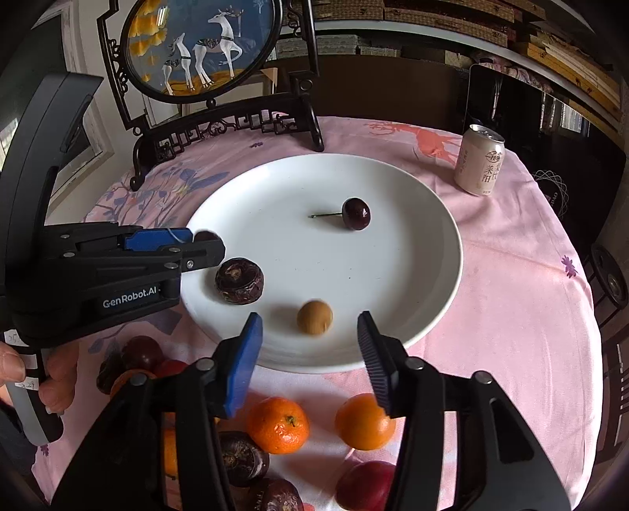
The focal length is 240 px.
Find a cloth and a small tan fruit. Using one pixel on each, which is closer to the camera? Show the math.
Cloth: at (510, 275), depth ≈ 18.2 cm
Small tan fruit: at (315, 317), depth ≈ 15.9 cm
Depths: 15.9 < 18.2
Closer: small tan fruit
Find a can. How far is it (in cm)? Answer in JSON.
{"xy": [479, 160], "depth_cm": 23.7}
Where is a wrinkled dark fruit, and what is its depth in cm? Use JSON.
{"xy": [239, 280], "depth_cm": 17.9}
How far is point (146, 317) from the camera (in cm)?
19.2
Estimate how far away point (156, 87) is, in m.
0.299
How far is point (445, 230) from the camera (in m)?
0.196
